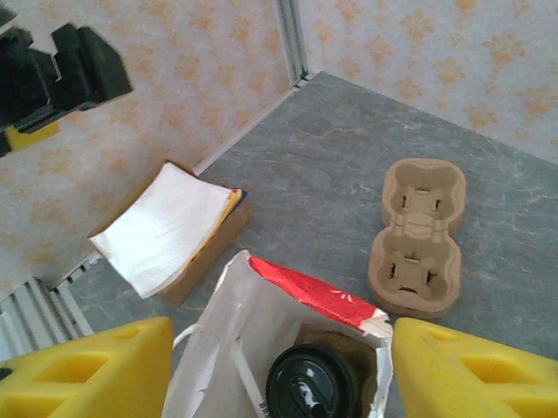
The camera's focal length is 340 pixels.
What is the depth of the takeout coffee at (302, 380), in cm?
33.3
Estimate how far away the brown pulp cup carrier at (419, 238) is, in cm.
41.6
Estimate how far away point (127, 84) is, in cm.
29.5
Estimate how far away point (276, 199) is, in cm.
62.3
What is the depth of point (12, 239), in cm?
58.2
